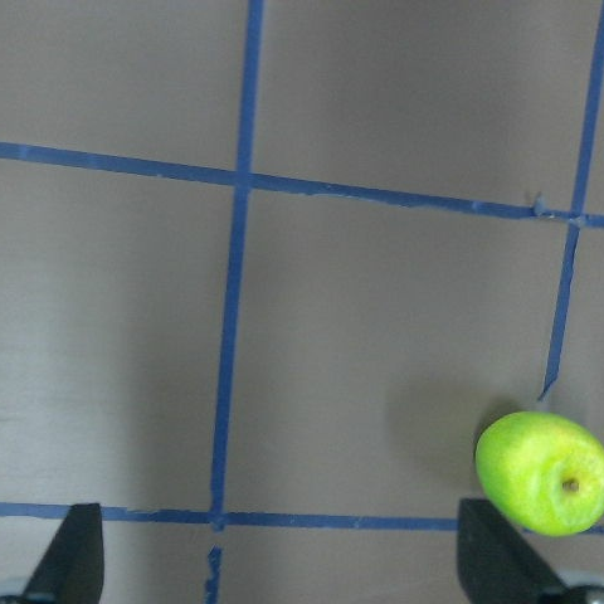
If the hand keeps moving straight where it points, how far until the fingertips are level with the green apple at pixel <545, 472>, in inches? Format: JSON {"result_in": 9.5}
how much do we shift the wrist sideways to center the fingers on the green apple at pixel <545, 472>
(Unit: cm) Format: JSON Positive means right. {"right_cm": 20.6}
